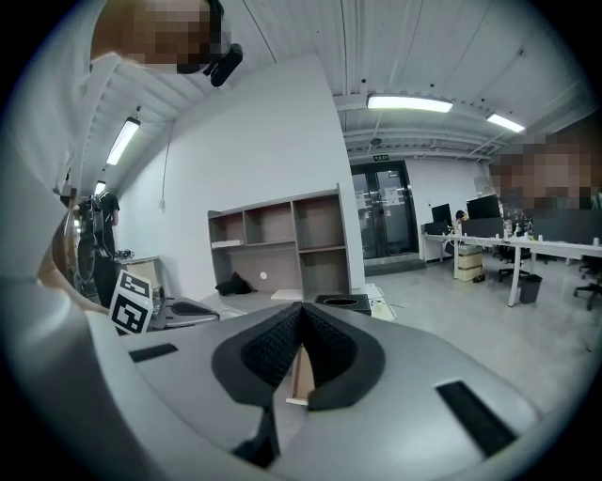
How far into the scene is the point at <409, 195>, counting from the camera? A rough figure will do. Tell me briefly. 3.11 m from the camera.
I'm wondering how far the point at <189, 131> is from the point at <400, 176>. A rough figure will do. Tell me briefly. That's roughly 4.34 m.
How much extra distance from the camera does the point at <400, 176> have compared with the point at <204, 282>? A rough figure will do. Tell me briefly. by 2.07 m
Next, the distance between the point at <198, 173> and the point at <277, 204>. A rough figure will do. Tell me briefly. Looks like 0.95 m.
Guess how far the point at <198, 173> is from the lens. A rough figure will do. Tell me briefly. The depth is 1.09 m.
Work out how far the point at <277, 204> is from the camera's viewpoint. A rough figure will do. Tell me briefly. Depth: 0.82 m.
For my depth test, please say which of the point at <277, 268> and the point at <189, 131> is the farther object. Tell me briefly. That would be the point at <189, 131>.
